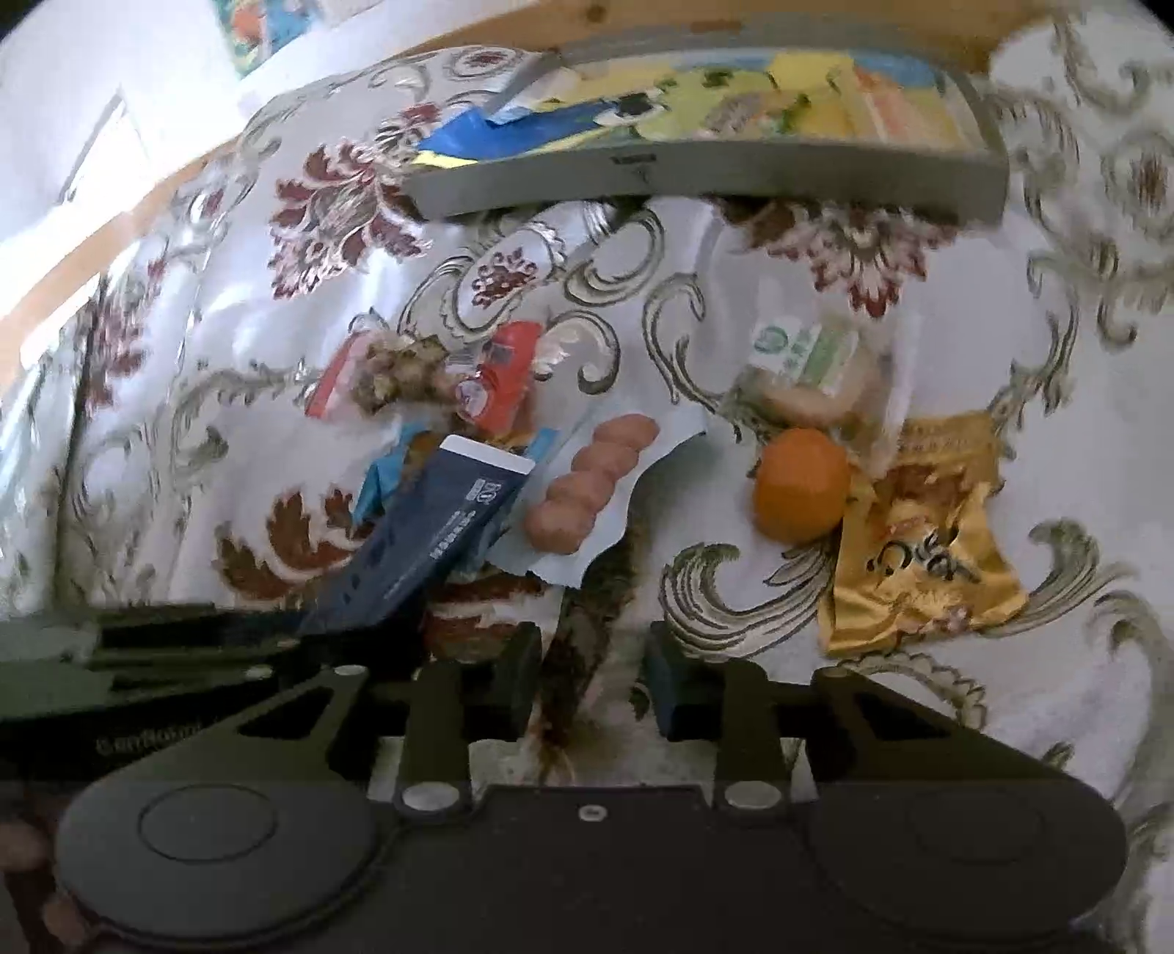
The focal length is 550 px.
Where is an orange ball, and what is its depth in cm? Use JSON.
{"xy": [805, 475], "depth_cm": 16.3}
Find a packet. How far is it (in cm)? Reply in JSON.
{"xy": [919, 568], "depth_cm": 14.1}
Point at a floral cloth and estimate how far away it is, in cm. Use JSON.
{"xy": [165, 465], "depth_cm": 24.3}
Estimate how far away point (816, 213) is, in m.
0.214
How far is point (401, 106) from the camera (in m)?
0.345
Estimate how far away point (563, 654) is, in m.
0.159
